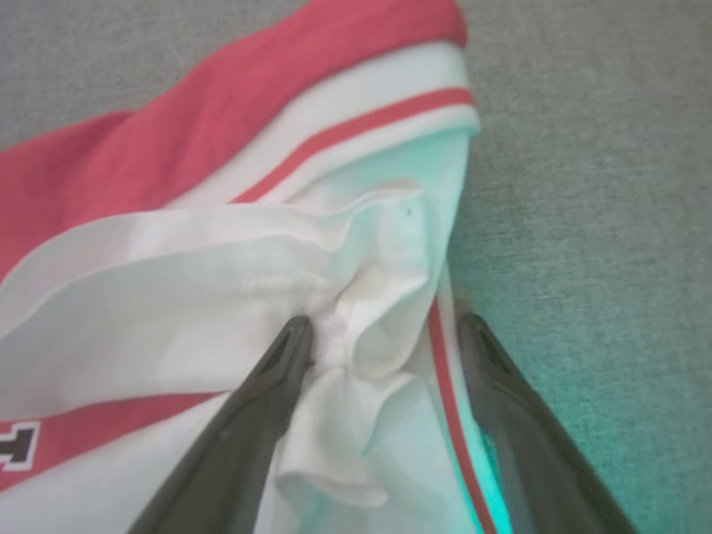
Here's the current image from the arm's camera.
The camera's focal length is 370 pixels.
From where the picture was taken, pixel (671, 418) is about 0.086 m away.
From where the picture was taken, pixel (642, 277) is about 0.094 m away.
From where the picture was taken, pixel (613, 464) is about 0.086 m away.
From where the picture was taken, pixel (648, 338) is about 0.091 m away.
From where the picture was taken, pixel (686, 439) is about 0.084 m away.
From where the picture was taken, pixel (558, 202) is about 0.102 m away.
